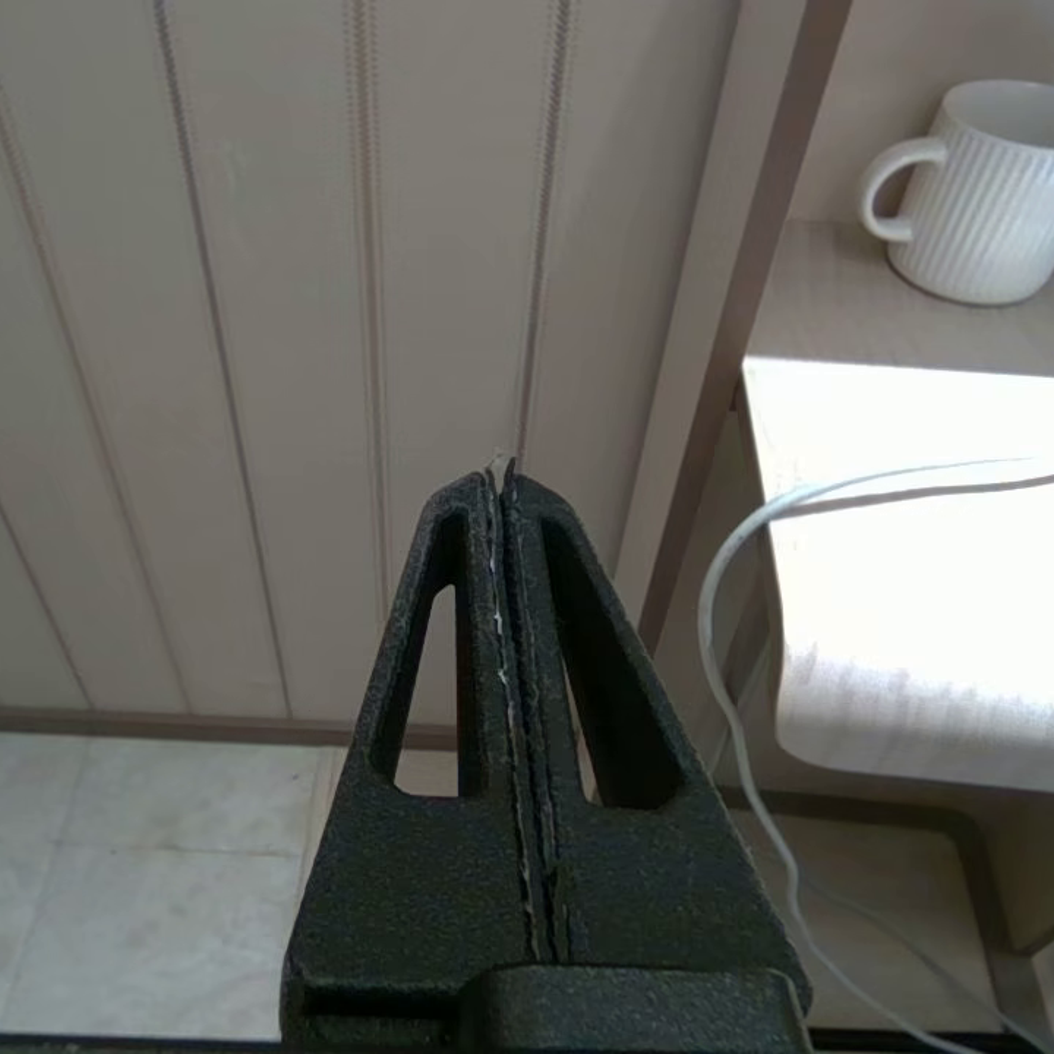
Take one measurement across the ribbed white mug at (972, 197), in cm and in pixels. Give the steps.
Actual size ≈ 12.6 cm
Opposite edges: (922, 287), (1037, 83)
Size in pixels = √((1037 - 922)² + (287 - 83)²) = 234 px
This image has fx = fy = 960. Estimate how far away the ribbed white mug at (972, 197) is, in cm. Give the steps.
Distance = focal length · actual size / size in pixels = 960 · 12.6 / 234 = 51.7 cm
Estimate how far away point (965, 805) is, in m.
1.11
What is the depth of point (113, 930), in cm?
103.5
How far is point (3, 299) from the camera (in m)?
0.74
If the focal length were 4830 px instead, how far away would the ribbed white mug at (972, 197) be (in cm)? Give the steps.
Distance = focal length · actual size / size in pixels = 4830 · 12.6 / 234 = 260.1 cm
